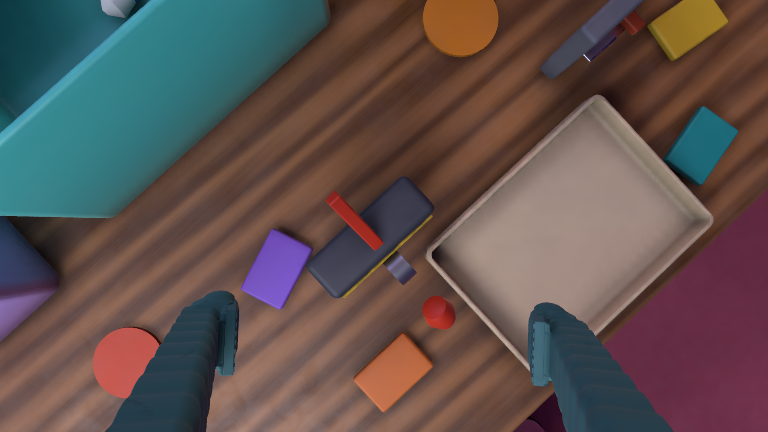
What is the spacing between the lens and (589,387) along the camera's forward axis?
154 millimetres

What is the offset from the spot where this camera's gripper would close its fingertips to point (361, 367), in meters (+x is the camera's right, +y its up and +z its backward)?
(-0.029, -0.120, -0.271)

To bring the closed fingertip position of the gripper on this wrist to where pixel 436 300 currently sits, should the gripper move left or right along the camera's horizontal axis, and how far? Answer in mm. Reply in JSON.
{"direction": "right", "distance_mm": 49}

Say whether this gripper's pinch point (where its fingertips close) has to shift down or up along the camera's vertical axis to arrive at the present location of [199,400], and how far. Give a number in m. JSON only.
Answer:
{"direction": "up", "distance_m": 0.018}

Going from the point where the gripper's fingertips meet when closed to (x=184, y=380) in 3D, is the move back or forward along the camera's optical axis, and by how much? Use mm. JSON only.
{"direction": "back", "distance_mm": 149}

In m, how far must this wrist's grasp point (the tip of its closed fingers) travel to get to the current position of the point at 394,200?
0.170

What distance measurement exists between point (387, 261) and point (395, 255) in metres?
0.011

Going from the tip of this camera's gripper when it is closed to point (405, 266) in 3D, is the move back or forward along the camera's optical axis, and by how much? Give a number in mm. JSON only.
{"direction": "forward", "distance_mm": 157}

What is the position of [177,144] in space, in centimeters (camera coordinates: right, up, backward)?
(-25.1, 8.7, -52.4)

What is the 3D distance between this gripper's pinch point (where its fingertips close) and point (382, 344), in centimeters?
28.7

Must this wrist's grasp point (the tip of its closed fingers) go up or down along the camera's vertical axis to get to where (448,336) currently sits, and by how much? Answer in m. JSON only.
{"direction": "down", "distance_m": 0.080}

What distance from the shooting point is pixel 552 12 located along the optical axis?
578 millimetres

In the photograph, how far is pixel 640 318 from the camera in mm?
1319

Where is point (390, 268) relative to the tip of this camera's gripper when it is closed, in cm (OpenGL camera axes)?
(0.7, 2.3, -15.8)

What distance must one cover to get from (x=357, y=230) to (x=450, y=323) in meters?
0.123

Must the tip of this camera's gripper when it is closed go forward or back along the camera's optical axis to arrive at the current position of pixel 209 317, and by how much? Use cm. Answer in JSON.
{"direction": "back", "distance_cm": 5.3}

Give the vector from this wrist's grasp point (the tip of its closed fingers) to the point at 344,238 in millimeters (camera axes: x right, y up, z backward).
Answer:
(-40, 56, -139)

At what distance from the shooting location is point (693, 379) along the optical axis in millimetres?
1319

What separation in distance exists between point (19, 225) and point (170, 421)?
608 millimetres

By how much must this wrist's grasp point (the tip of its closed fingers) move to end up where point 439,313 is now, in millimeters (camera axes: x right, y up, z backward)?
(50, -10, -99)
